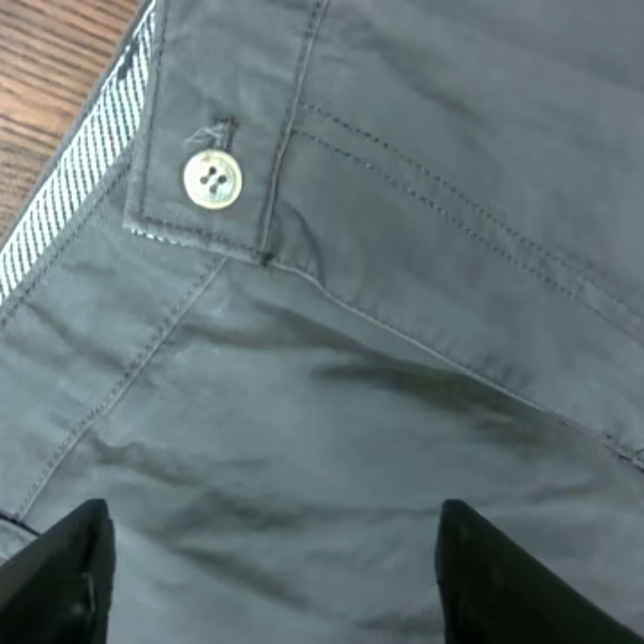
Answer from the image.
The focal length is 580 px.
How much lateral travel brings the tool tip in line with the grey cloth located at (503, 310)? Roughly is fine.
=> right: 71 millimeters
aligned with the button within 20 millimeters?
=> no
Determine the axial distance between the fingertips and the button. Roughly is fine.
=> 87 millimeters
